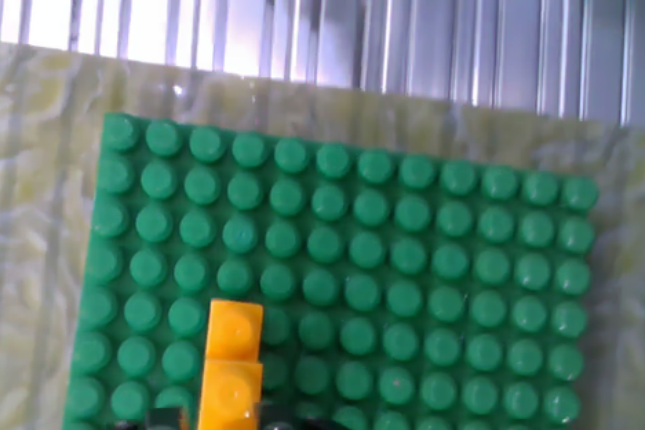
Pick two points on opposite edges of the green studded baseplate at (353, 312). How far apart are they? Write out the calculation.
Real span ≈ 37.2 cm
Endpoints: (86, 278), (575, 341)
Span in the image = √((575 − 86)² + (341 − 278)²) = 493 px
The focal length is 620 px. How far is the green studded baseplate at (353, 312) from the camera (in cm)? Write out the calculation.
Depth = focal length × real span / span in the image = 620 × 37.2 / 493 = 46.8 cm
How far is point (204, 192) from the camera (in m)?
0.451
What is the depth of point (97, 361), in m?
0.439
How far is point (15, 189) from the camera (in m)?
0.501
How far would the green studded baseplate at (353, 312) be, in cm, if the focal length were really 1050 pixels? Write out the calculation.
Depth = focal length × real span / span in the image = 1050 × 37.2 / 493 = 79.2 cm
